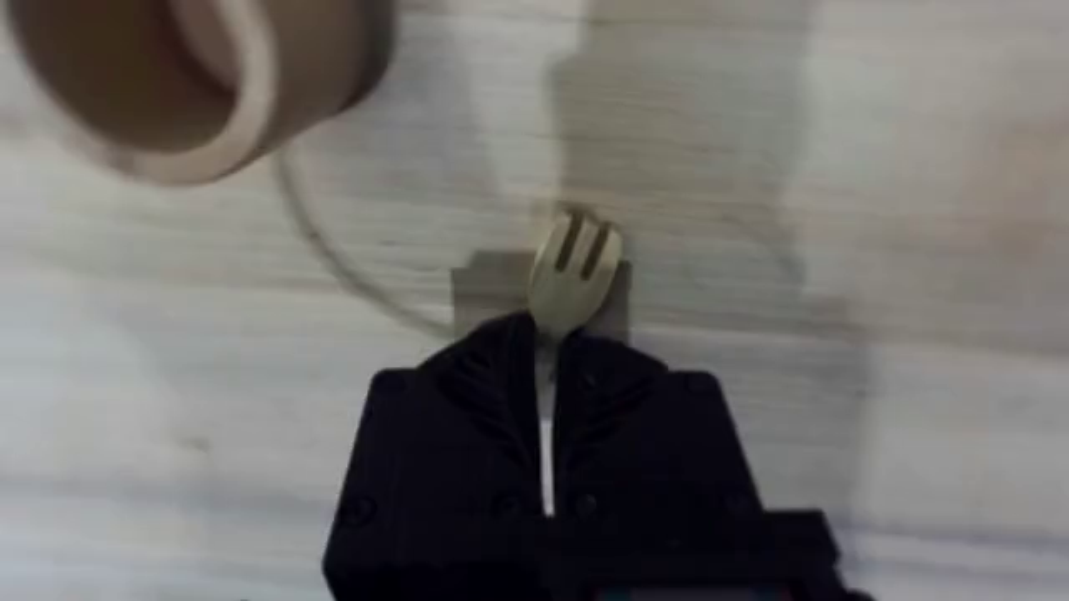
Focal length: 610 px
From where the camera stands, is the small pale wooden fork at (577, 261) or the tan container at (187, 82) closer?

The tan container.

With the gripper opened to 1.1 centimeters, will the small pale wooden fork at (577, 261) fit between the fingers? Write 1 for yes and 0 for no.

0

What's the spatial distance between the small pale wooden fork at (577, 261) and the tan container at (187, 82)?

Roughly 0.119 meters.

